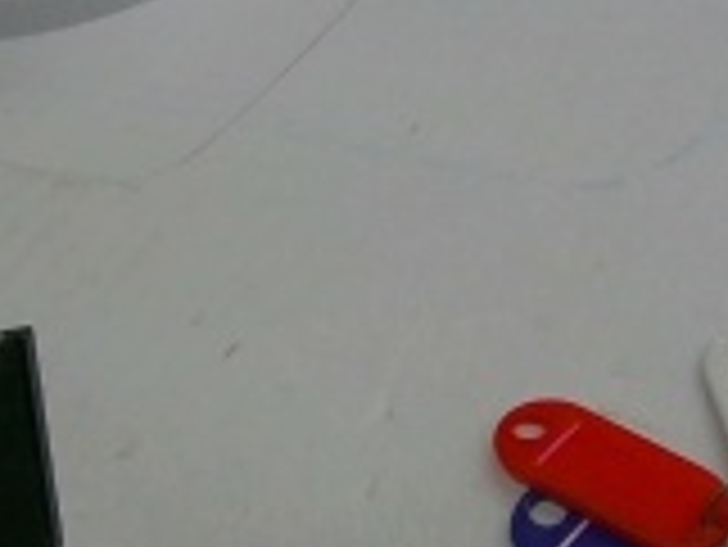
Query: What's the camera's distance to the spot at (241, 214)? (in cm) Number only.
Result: 26.0
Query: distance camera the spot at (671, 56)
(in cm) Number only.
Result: 27.7
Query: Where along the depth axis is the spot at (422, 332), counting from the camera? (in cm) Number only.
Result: 21.7
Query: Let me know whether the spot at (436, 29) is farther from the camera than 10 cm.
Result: yes
